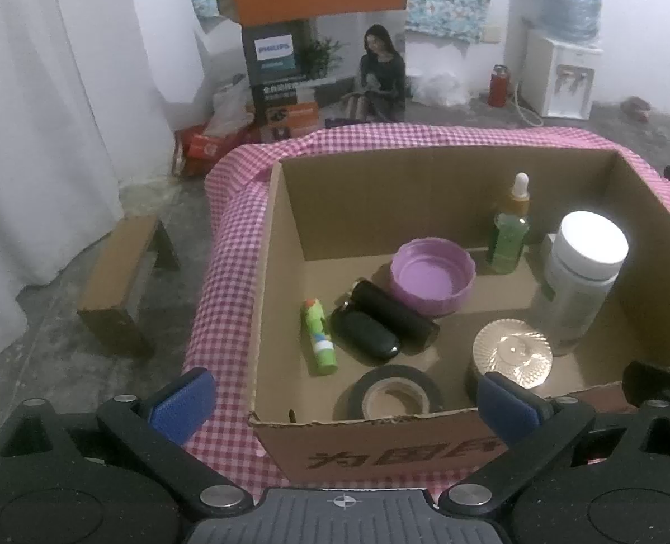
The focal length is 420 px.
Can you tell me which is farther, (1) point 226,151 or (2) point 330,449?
(1) point 226,151

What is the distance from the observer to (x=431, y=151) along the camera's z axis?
31.4 cm

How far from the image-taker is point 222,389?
30.1 centimetres

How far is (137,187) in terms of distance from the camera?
1362 mm

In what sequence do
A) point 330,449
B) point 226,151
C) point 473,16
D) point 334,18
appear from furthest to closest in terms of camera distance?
point 473,16 > point 226,151 > point 334,18 > point 330,449

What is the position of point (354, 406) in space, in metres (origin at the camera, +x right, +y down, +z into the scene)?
(0.013, 0.091, 0.274)

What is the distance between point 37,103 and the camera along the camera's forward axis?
32.81 inches

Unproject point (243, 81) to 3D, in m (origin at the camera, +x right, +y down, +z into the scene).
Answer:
(-0.343, -0.706, 1.415)

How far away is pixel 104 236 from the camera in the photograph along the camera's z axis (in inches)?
46.50

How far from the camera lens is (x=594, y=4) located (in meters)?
1.16

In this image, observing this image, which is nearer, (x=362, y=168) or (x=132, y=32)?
(x=362, y=168)

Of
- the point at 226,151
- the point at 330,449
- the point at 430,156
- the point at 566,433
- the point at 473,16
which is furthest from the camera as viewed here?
the point at 473,16

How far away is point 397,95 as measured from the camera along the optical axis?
1.11 metres

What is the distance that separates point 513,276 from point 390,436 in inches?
9.28

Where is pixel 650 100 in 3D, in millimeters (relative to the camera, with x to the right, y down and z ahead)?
(1634, -907, 1585)

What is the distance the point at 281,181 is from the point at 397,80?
925 mm

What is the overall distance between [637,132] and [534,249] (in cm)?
174.5

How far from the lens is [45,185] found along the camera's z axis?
94.4 centimetres

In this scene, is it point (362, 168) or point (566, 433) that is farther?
point (362, 168)

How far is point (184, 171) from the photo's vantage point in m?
1.32

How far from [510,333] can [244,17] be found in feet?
3.22

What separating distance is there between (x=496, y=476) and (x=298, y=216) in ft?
1.01

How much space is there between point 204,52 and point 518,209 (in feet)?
5.38
